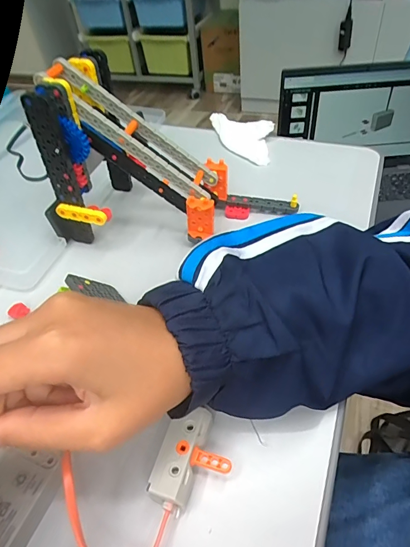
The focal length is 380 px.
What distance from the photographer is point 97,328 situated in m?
0.17

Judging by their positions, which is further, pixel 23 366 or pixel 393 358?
pixel 393 358

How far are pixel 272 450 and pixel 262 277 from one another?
0.372 ft

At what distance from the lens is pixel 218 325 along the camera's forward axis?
200 mm

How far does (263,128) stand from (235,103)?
5.706 ft

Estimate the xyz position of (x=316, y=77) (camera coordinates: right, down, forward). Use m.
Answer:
(0.223, -0.392, 0.758)

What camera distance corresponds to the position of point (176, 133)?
543 mm

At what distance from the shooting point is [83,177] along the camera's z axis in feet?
1.15

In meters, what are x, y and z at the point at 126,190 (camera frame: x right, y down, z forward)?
(-0.094, -0.100, 0.453)

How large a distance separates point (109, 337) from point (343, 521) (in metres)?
0.29

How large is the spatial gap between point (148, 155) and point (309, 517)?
11.45 inches

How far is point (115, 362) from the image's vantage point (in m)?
0.17

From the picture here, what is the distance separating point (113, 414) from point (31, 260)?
25.5cm

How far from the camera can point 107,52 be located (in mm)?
2127

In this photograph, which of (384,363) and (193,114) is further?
(193,114)

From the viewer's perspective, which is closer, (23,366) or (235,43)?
(23,366)

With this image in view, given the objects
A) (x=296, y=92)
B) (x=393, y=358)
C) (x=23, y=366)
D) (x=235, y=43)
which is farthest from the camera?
(x=235, y=43)

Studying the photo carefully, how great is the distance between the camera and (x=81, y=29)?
7.049 feet

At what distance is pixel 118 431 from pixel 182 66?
217.9cm

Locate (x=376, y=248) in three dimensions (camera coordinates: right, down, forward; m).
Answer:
(0.113, -0.016, 0.249)

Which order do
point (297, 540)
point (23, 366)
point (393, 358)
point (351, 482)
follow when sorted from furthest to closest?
point (351, 482) > point (393, 358) > point (297, 540) > point (23, 366)

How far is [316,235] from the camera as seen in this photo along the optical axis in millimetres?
259

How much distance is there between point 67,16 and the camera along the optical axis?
2.12m
